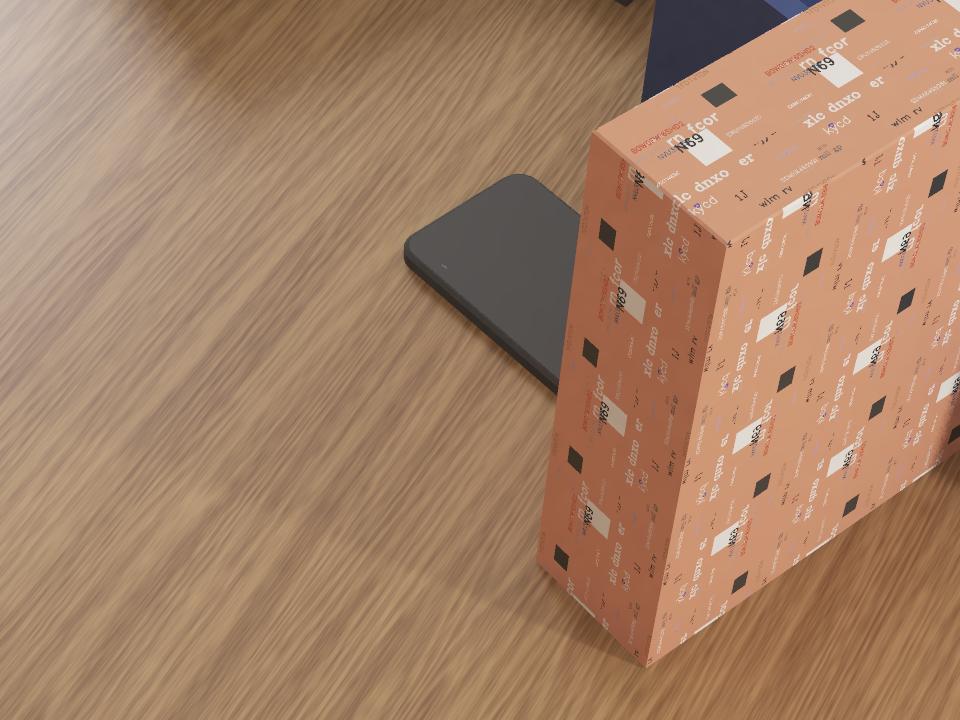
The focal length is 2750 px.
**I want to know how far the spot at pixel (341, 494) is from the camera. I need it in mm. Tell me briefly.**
1013 mm.

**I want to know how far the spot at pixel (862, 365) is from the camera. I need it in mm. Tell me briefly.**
928 mm.

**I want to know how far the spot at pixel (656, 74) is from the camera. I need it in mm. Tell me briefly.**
1102 mm.

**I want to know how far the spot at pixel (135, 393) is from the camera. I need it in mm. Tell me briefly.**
1038 mm.

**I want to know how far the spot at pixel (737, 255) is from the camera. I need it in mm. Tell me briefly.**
812 mm.

